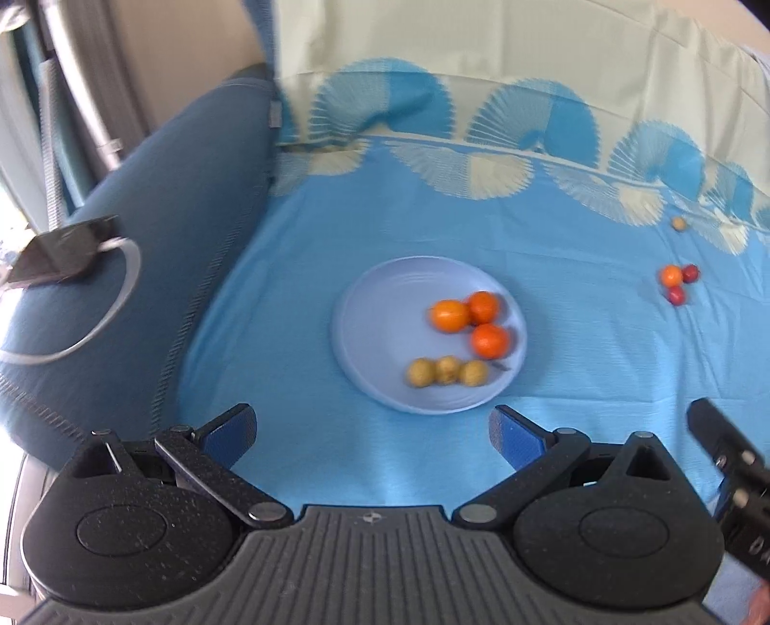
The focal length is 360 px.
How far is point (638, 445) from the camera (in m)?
0.07
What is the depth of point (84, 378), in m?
0.21
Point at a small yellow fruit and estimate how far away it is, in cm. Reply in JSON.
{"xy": [474, 374], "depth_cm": 33.1}
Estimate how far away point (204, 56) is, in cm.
62.4
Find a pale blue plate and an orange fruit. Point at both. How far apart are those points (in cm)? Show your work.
Pale blue plate: pixel (380, 328), depth ≈ 38.2 cm
Orange fruit: pixel (450, 315), depth ≈ 36.5 cm
Difference in the image plane ≈ 7.3 cm
Depth difference = 38.2 - 36.5 = 1.7 cm
Total distance = √(difference in the image plane² + depth difference²) = √(7.3² + 1.7²) = 7.5 cm
